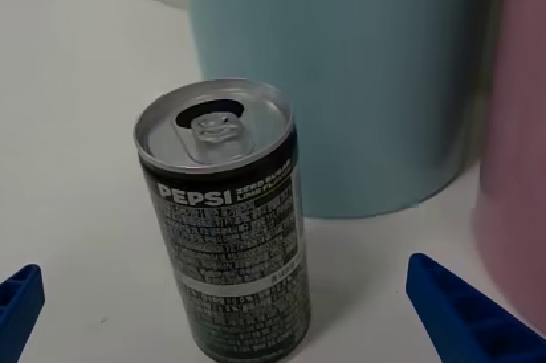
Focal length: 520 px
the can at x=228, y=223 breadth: 49 millimetres
